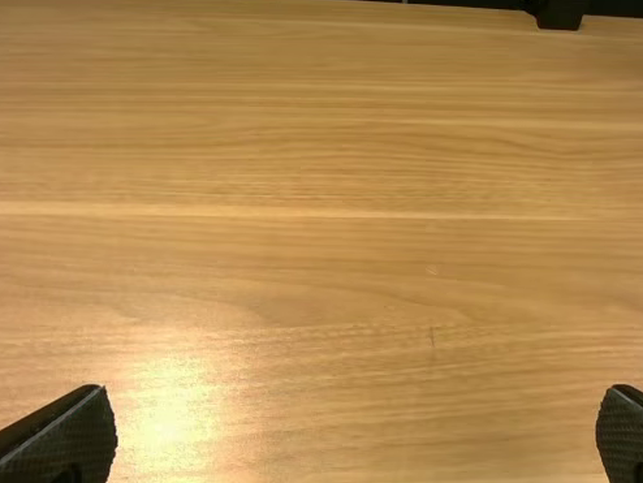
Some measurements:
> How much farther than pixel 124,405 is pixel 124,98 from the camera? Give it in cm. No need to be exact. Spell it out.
Seventeen centimetres.
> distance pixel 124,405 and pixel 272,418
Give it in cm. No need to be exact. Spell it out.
Six centimetres.
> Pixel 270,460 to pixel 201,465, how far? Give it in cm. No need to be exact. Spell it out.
Three centimetres.
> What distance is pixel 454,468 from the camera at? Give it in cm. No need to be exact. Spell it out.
Twenty centimetres.
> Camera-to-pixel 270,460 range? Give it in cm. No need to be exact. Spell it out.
Twenty centimetres.
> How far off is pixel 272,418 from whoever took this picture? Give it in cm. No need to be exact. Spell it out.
Twenty-two centimetres.
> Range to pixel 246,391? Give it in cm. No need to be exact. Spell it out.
Twenty-two centimetres.
